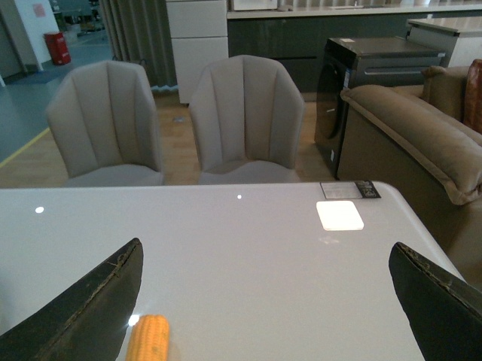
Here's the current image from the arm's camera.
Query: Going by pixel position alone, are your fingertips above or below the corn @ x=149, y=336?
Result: Above
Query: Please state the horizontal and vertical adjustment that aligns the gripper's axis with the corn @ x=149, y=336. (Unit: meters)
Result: Left: 0.124 m, down: 0.285 m
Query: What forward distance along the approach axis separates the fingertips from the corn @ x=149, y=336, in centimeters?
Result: 15.2 cm
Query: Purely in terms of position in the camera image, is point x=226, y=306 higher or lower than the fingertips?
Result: Lower
